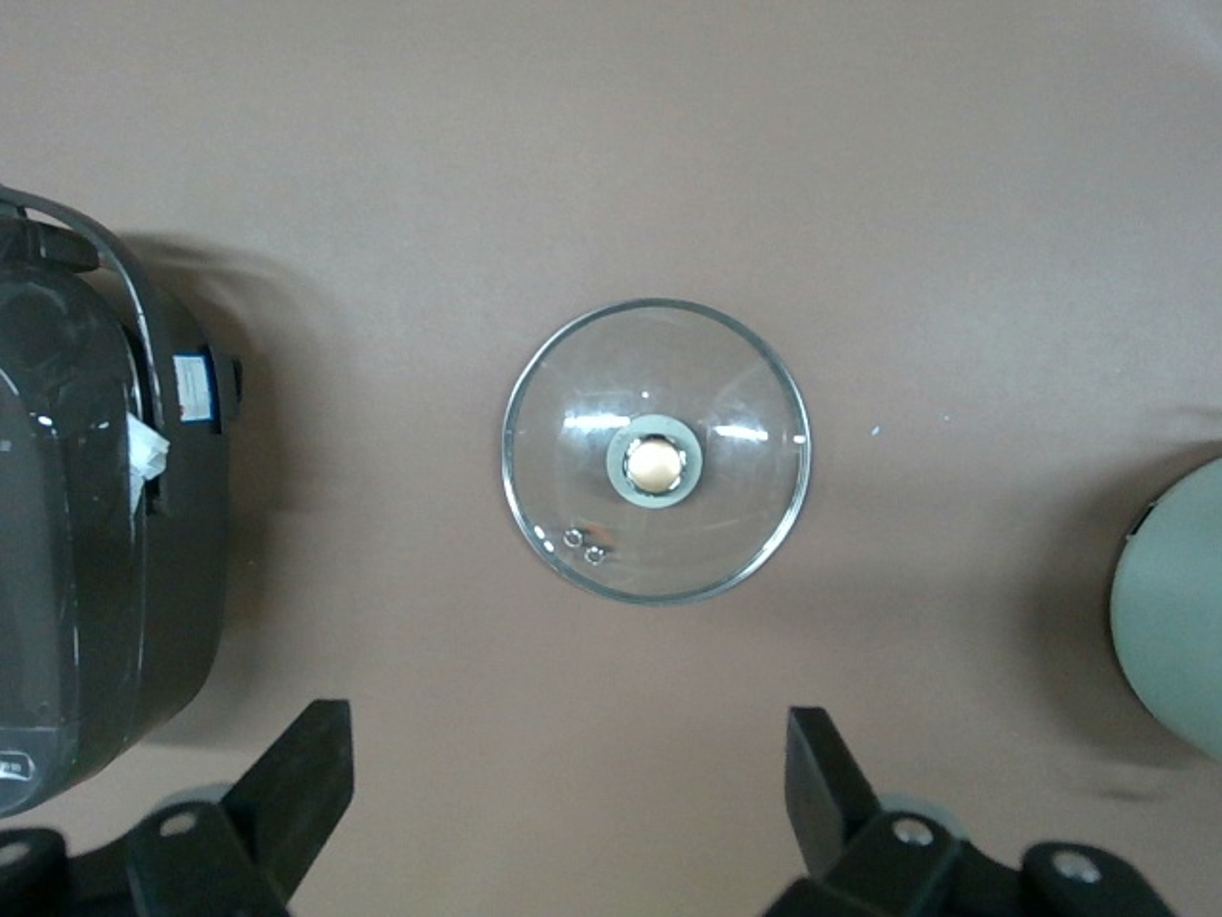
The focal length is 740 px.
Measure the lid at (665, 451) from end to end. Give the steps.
Real size: about 24.1 cm
Edges: (503, 451), (810, 451)
Size in pixels = 810 - 503 = 307 px
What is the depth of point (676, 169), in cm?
55.7
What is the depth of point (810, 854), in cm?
13.4
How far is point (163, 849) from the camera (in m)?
0.098
